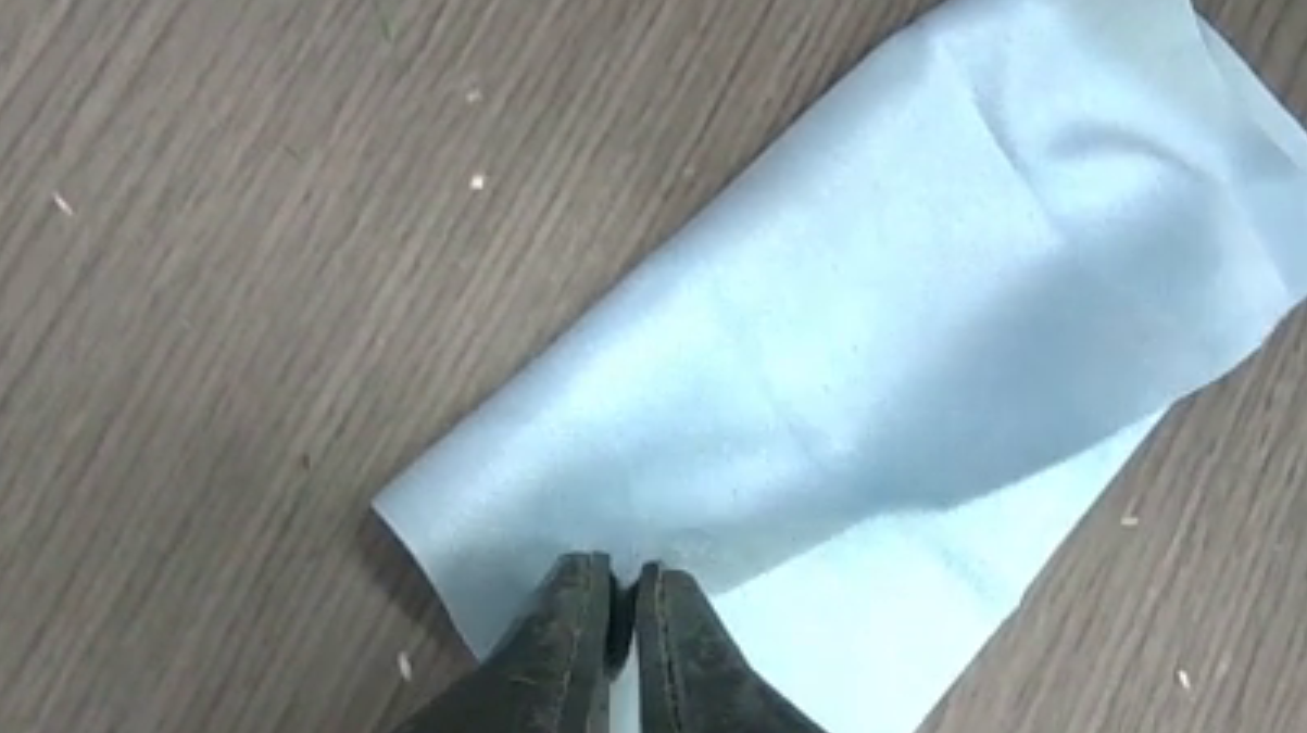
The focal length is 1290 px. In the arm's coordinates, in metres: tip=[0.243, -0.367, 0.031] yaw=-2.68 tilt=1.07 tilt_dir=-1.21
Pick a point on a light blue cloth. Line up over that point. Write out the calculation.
Light blue cloth: pixel (855, 402)
Where the gripper would land: (596, 595)
Error right in the picture: about 0.034 m
Error up in the picture: about 0.026 m
Picture right, in the arm's axes = (cos(yaw), sin(yaw)) = (cos(-2.68), sin(-2.68)) = (-0.895, -0.445)
Picture up, in the arm's axes = (-sin(yaw), cos(yaw)) = (0.445, -0.895)
Move = error right * picture right + error up * picture up = 0.034 * (-0.895, -0.445) + 0.026 * (0.445, -0.895) = (-0.019, -0.038) m
New position = tip + move = (0.243, -0.367) + (-0.019, -0.038) = (0.224, -0.405) m
Length of the move = sqrt((-0.019)^2 + (-0.038)^2) = 0.042 m
Already lined up (within 0.02 m)? 0.042 >= 0.02, so no
